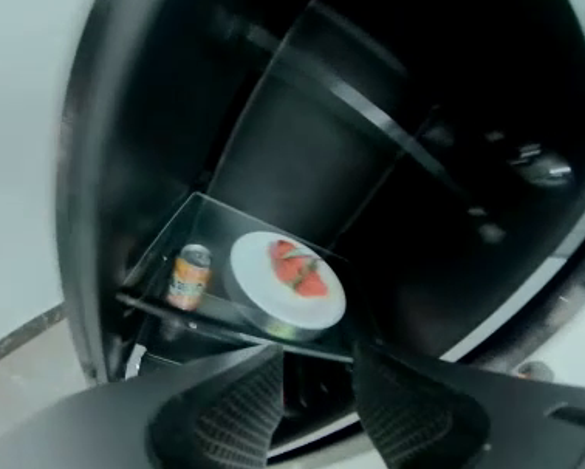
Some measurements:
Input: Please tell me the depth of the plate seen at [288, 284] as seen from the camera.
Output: approx. 27.0 cm
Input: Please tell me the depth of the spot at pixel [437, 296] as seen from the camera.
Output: approx. 24.3 cm
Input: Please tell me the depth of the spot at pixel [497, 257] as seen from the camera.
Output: approx. 18.5 cm
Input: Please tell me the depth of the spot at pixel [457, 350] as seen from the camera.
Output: approx. 20.1 cm
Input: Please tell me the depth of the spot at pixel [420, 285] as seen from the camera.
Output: approx. 27.1 cm
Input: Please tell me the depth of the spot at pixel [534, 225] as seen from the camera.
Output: approx. 15.4 cm
